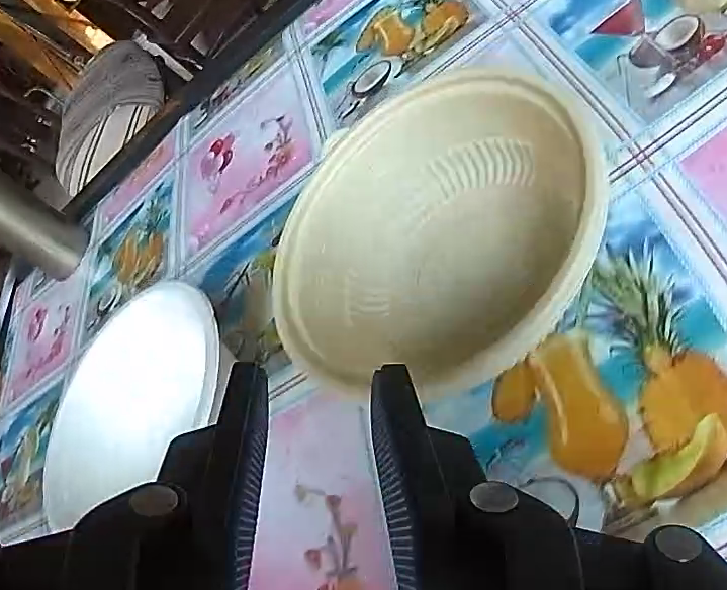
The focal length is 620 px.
From the lens, point <483, 168> is about 27.5 cm away.
The distance between the camera and point <169, 365> comes out to 33.2 cm.
Point <222, 99> has a depth from the camera of 53.1 cm.
From the camera's viewpoint, the farther of point <191, 519> and point <352, 575> is point <352, 575>.
The segment joining point <222, 99> and point <167, 426> has a length of 31.7 cm.
Point <352, 575> lies at a distance from point <169, 365> of about 16.2 cm.
